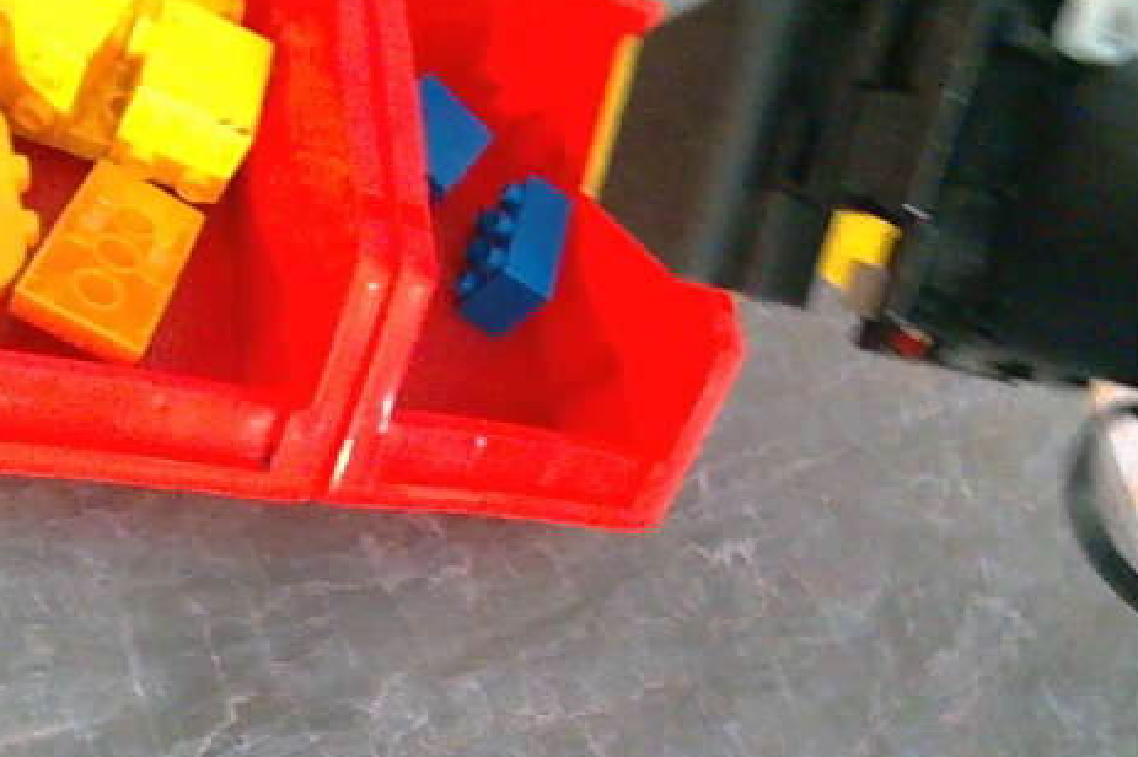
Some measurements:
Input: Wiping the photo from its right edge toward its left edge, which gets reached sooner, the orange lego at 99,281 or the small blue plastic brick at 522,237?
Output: The small blue plastic brick.
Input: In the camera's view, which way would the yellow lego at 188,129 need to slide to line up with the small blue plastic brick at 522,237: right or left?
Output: Right.
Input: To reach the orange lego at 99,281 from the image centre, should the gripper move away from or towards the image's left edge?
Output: Towards.
